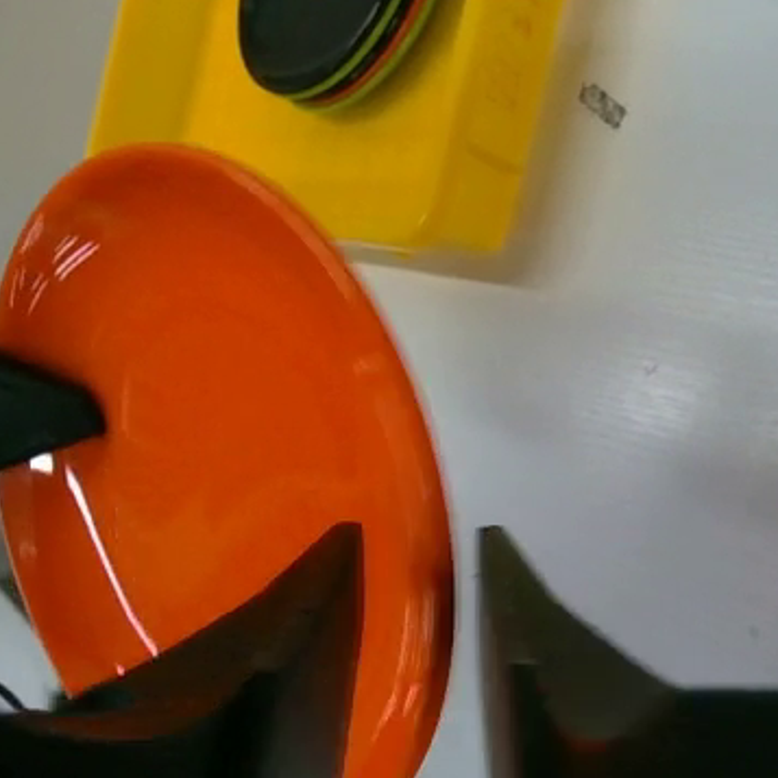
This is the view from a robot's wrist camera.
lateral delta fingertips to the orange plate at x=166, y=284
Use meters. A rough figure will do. Just about 0.06 m left.
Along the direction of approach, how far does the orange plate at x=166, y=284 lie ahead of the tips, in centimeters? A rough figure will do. 7 cm along the approach axis.
